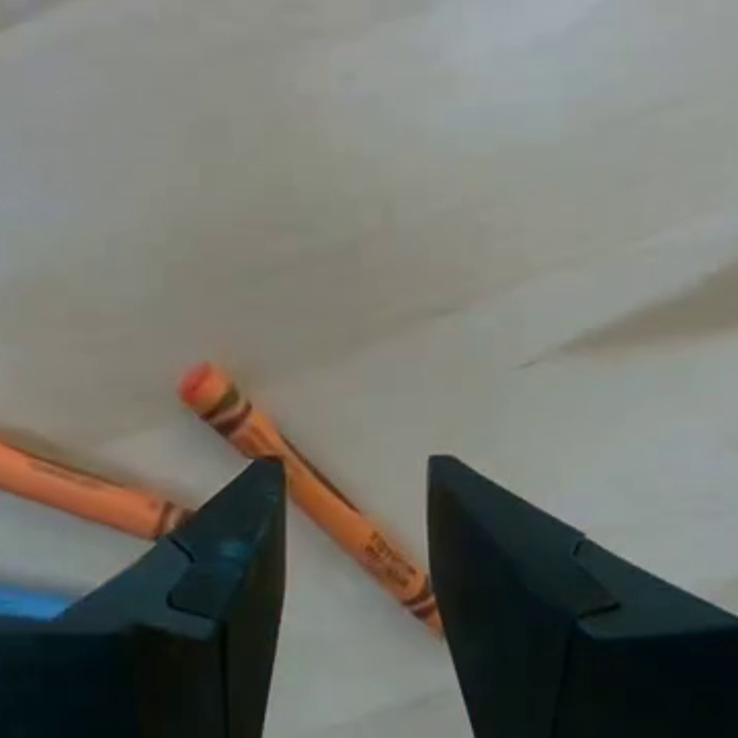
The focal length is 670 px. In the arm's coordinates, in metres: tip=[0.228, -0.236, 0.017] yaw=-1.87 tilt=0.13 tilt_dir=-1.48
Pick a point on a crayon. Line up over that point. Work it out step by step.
Crayon: at (222, 406)
Going straight down, the gripper lands at: (332, 423)
Gap right in the image ~ -0.023 m
Gap up in the image ~ 0.006 m
Image right, in the arm's axes = (cos(yaw), sin(yaw)) = (cos(-1.87), sin(-1.87)) = (-0.295, -0.956)
Image up, in the arm's axes = (-sin(yaw), cos(yaw)) = (0.956, -0.295)
Move = gap right * image right + gap up * image up = -0.023 * (-0.295, -0.956) + 0.006 * (0.956, -0.295) = (0.013, 0.020) m
New position = tip + move = (0.228, -0.236) + (0.013, 0.020) = (0.241, -0.216) m
Distance to move = sqrt(0.013**2 + 0.020**2) = 0.024 m
Lined up already (within 0.02 m)? 0.024 >= 0.02, so no
